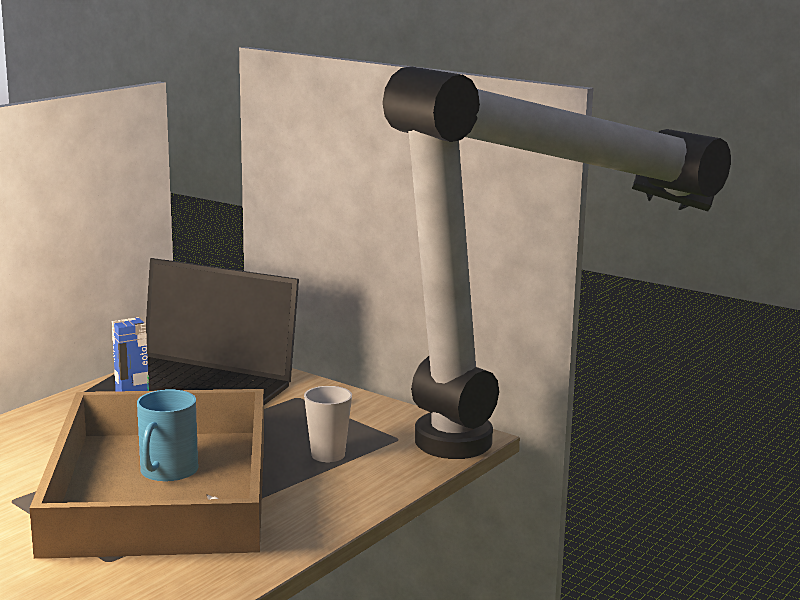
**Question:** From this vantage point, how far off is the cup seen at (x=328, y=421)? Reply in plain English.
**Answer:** In this image, the depth of the cup seen at (x=328, y=421) is roughly 6.4 ft.

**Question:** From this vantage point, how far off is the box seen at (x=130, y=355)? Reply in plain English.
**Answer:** In this image, the depth of the box seen at (x=130, y=355) is roughly 6.8 ft.

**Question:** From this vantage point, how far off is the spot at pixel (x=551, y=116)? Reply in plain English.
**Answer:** In this image, the depth of the spot at pixel (x=551, y=116) is roughly 6.3 ft.

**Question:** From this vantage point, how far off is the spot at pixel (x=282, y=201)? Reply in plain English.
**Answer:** In this image, the depth of the spot at pixel (x=282, y=201) is roughly 8.1 ft.

